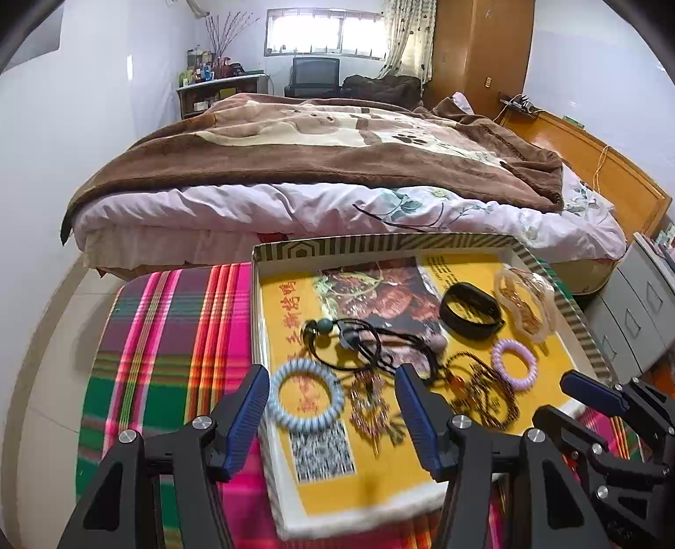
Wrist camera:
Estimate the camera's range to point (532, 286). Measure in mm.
around 216 mm

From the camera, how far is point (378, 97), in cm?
around 182.9 cm

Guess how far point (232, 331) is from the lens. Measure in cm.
around 21.1 cm

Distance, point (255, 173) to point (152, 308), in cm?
around 38.5 cm

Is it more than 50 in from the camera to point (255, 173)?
no

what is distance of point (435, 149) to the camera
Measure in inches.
around 34.6 in

